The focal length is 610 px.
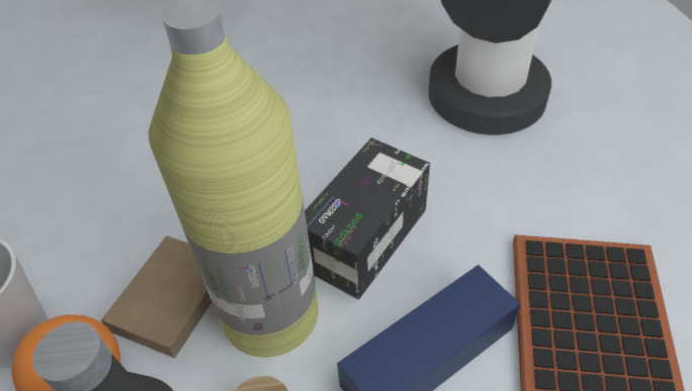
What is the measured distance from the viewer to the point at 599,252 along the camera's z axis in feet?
1.870

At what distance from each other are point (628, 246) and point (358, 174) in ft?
0.878

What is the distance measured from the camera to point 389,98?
2.475ft

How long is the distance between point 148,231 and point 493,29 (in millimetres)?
404

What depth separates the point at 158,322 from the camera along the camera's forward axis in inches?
21.20

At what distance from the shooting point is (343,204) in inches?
21.65

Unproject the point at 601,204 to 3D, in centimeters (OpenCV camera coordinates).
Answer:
(26.7, 0.9, 63.0)

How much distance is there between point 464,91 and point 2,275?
1.633ft

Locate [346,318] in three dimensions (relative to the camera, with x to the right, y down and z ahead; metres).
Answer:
(0.001, 0.111, 0.556)

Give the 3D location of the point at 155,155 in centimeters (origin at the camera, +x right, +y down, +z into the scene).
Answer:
(-11.4, -2.4, 37.2)

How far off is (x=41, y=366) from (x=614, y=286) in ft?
1.514

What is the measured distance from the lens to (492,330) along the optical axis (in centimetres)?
50.3

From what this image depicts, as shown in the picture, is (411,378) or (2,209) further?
(2,209)

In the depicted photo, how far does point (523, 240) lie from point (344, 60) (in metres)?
0.356

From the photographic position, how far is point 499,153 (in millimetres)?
685

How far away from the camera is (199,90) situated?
34.1 cm

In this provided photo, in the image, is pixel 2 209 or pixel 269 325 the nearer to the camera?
pixel 269 325

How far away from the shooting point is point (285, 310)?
48.7 centimetres

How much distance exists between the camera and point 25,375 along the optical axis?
464mm
